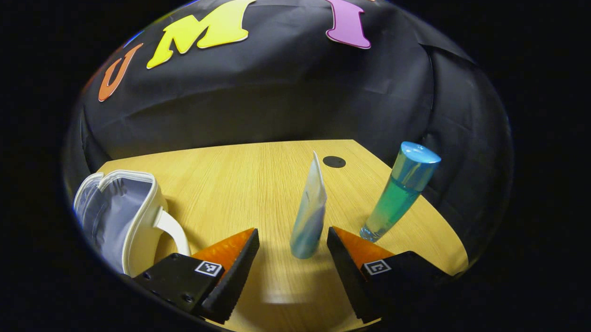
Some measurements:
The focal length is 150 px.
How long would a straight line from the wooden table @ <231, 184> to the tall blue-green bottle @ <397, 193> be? roughly 0.261 m
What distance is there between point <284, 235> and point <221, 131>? roughly 0.357 m
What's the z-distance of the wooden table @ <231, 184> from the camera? roughly 0.264 m
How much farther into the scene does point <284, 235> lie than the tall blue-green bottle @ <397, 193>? roughly 0.067 m
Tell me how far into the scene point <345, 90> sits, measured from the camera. roughly 0.384 m
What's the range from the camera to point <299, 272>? roughly 0.129 m
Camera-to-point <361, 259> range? roughly 0.079 m
